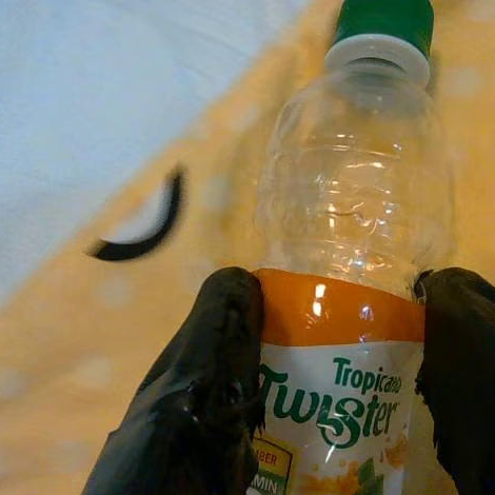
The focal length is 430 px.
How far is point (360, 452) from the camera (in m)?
0.088
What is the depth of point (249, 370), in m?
0.079
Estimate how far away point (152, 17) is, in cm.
17.5
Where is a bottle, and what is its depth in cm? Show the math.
Pixel: (355, 184)
Endpoints: (267, 249), (446, 255)
Span in the image = √((446 − 267)² + (255 − 249)²) = 179 px
True span ≈ 4.6 cm
Depth = focal length × true span / span in the image = 430 × 4.6 / 179 = 11.1 cm
